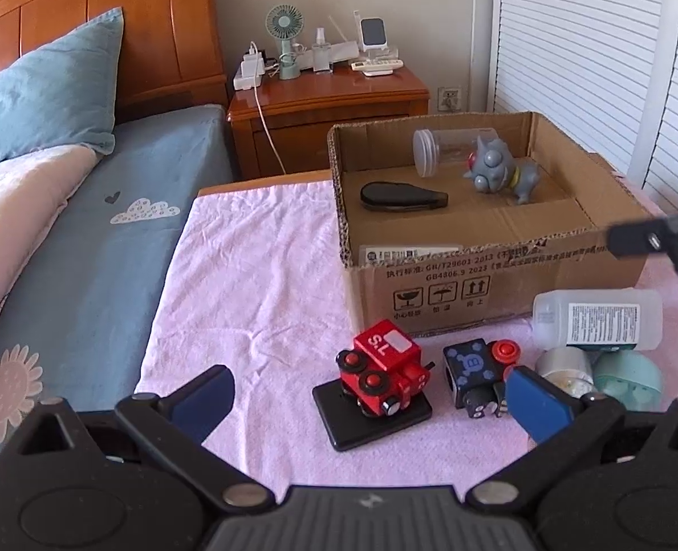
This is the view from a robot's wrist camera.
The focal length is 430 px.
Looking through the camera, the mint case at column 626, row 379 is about 23 centimeters away.
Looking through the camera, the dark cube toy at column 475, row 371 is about 25 centimeters away.
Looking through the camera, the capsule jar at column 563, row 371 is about 23 centimeters away.
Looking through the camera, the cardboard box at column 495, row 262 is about 27 centimeters away.
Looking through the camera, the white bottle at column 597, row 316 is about 24 centimeters away.
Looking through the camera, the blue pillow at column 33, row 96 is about 75 centimeters away.
